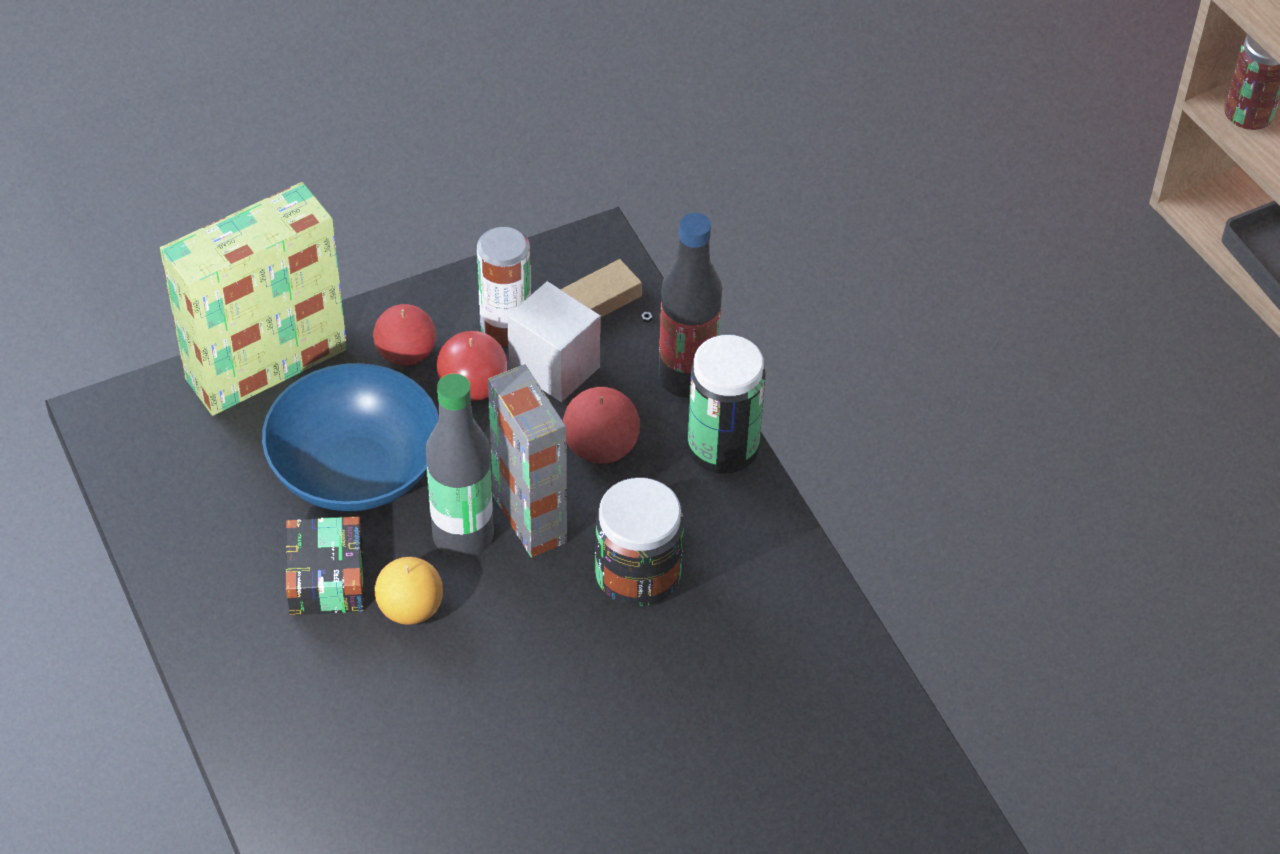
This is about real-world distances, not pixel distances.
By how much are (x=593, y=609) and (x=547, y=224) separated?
4.802ft

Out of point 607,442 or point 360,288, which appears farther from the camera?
point 360,288

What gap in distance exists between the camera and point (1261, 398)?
368.0cm

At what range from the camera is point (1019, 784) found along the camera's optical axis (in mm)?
3286

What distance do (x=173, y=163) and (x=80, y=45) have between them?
30.8 centimetres

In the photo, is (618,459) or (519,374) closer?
(519,374)

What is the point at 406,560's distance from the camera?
8.019 feet

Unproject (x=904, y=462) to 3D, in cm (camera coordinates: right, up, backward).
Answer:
(36.9, -5.0, -359.8)

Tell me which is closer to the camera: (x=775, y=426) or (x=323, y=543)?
(x=323, y=543)

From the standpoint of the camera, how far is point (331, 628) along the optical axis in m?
2.46

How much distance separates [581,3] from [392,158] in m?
0.45

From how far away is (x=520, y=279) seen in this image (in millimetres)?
2600

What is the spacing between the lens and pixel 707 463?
2569mm

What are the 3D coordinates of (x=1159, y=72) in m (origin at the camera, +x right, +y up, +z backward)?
(0.823, 0.562, -4.083)

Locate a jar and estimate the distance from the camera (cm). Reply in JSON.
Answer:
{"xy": [726, 404], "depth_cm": 248.8}

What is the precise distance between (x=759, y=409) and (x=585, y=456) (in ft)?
0.59

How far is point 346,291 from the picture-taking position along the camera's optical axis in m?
3.77

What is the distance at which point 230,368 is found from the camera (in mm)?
2581
